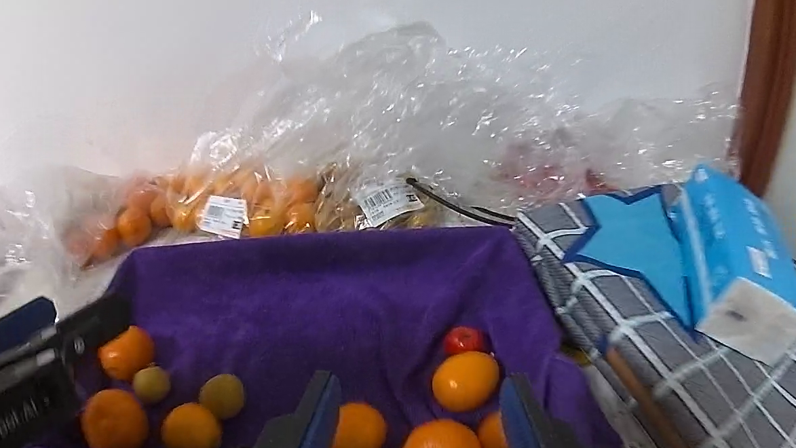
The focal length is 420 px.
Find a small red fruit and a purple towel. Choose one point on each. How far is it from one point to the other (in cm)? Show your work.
Small red fruit: pixel (464, 338), depth: about 25.2 cm
Purple towel: pixel (337, 290), depth: about 31.0 cm
Gap in the image plane: about 9.3 cm
Depth gap = 31.0 - 25.2 = 5.8 cm
Total distance = sqrt(gap in the image plane^2 + depth gap^2) = sqrt(9.3^2 + 5.8^2) = 11.0 cm
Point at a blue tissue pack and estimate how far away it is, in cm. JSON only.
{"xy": [744, 256], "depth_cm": 21.2}
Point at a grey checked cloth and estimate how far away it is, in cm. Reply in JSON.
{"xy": [716, 357], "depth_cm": 22.3}
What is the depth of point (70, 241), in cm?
30.3
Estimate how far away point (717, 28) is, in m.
0.356
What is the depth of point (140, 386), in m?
0.220
